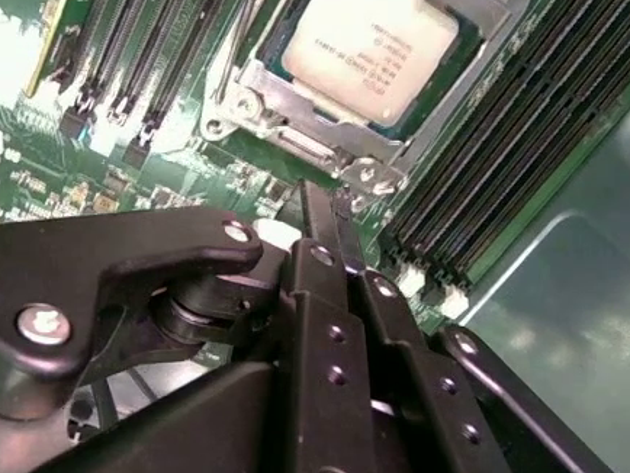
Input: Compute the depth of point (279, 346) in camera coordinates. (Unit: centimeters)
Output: Approximately 9.5 cm.
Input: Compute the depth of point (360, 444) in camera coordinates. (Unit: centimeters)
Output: Approximately 7.2 cm.
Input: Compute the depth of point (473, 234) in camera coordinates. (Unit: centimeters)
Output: Approximately 21.7 cm.
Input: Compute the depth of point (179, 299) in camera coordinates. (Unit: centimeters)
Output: Approximately 10.7 cm.
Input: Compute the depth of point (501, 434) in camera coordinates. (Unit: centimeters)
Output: Approximately 10.8 cm.
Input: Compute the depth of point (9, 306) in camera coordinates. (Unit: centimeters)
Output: Approximately 6.7 cm.
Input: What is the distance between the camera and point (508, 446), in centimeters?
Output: The depth is 10.7 cm.
